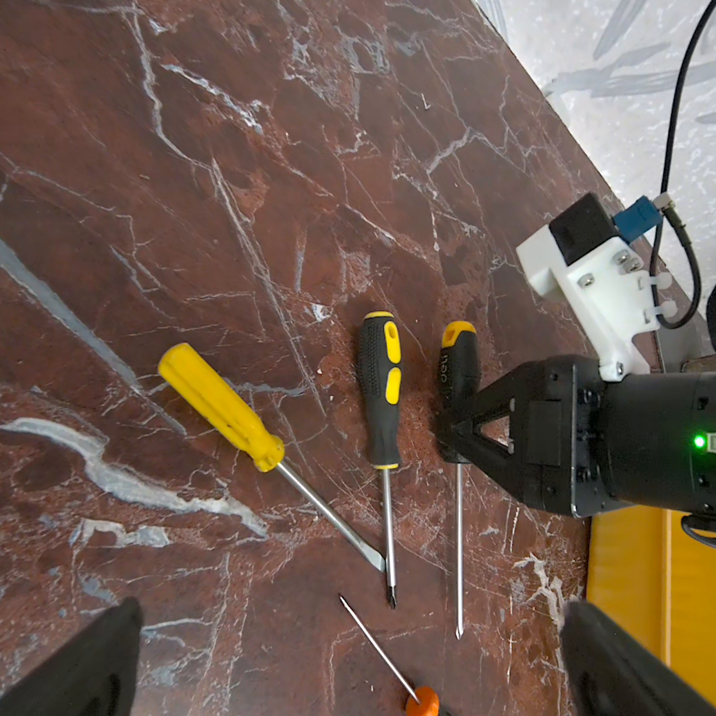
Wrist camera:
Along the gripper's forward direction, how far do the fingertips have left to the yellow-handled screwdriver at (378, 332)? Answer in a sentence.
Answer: In the gripper's forward direction, the gap from the tips to the yellow-handled screwdriver at (378, 332) measures 16.5 cm.
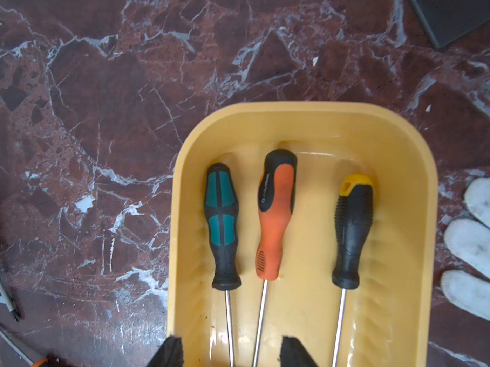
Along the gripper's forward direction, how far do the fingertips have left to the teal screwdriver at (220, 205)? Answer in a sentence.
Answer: In the gripper's forward direction, the gap from the tips to the teal screwdriver at (220, 205) measures 11.1 cm.
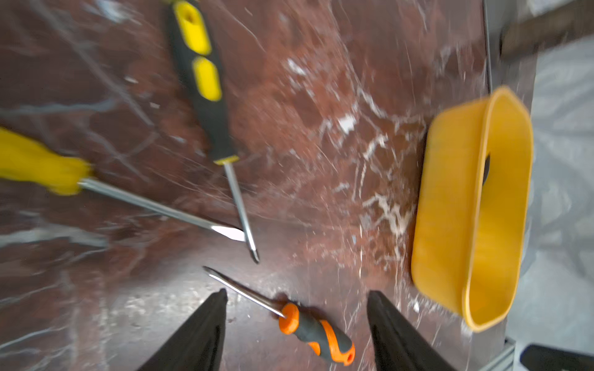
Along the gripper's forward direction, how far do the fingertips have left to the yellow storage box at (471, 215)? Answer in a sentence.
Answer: In the gripper's forward direction, the gap from the tips to the yellow storage box at (471, 215) measures 10.5 cm.
